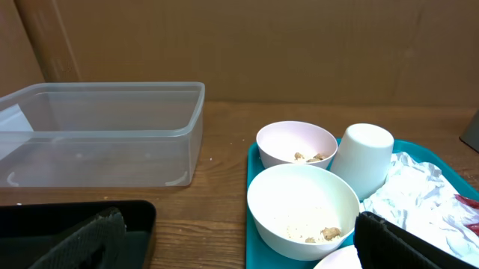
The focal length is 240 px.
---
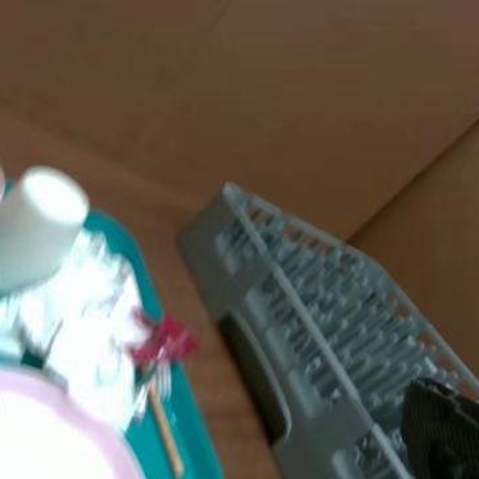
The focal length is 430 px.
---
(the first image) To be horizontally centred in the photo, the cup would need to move left.
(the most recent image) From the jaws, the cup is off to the left as seen in the photo.
